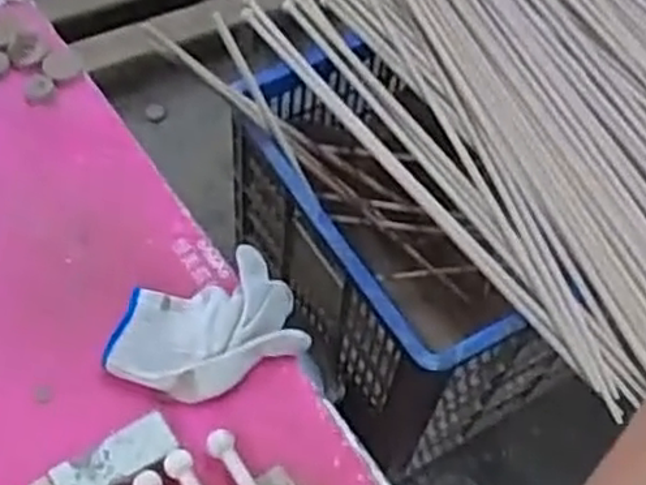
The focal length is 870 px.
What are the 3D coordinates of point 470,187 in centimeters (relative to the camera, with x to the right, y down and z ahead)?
(17.9, -6.7, 106.0)

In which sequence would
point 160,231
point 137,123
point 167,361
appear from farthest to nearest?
point 137,123
point 160,231
point 167,361

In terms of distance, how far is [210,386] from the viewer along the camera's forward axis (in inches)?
24.34

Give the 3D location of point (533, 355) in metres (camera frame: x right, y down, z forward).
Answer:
(0.272, 0.145, 1.137)

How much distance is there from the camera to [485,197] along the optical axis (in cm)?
104.9

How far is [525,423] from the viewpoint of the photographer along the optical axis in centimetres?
127.1

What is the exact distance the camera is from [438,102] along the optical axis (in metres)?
1.14

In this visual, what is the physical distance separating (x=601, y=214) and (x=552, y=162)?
0.09 metres

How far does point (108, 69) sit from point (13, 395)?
1.01 m

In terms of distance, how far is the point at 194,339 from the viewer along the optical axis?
62.8 cm

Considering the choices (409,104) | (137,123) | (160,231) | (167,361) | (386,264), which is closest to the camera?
(167,361)

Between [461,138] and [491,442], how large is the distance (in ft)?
1.49

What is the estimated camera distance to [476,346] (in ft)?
3.09

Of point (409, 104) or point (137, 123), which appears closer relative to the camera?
point (409, 104)

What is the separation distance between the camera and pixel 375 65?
1164 mm

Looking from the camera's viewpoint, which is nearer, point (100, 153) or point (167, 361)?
point (167, 361)

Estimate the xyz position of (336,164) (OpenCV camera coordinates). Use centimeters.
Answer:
(2.0, -11.2, 126.3)

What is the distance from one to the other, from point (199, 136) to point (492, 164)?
0.67 meters

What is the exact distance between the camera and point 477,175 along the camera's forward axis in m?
1.07

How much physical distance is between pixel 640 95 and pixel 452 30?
0.25 m

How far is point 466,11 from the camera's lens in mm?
1164

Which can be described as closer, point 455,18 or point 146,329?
point 146,329

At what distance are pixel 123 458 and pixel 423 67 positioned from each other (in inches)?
28.97
